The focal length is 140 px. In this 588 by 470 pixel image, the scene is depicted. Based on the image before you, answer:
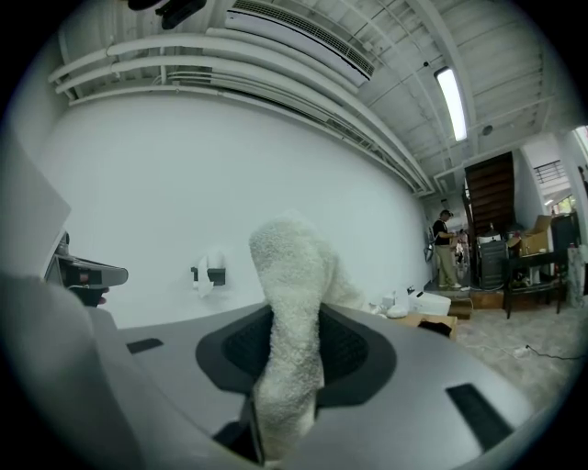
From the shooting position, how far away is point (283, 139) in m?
1.046

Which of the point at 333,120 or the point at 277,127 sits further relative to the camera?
the point at 333,120

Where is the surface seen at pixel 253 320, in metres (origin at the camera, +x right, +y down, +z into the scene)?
(-0.025, 0.050, 0.072)

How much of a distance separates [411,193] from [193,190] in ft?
12.618

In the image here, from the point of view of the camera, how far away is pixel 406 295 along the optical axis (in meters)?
1.225

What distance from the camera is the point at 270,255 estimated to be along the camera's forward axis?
10.6 centimetres

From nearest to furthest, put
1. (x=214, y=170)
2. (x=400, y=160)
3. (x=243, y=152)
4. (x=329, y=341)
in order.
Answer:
(x=329, y=341) → (x=214, y=170) → (x=243, y=152) → (x=400, y=160)

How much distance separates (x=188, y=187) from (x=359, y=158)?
1.895 m

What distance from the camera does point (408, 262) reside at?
189.9 cm

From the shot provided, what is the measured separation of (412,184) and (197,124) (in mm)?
3582

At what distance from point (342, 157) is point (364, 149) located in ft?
1.331

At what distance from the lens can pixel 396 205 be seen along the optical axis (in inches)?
76.82

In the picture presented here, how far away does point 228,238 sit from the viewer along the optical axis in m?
0.741

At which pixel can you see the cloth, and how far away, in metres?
(293, 321), 0.088 metres

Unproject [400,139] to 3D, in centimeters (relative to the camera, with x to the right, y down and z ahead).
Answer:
(161.6, -149.9, 159.7)

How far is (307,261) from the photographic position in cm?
10.3

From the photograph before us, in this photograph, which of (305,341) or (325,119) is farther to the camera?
(325,119)

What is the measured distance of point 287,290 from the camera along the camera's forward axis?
9.7 cm
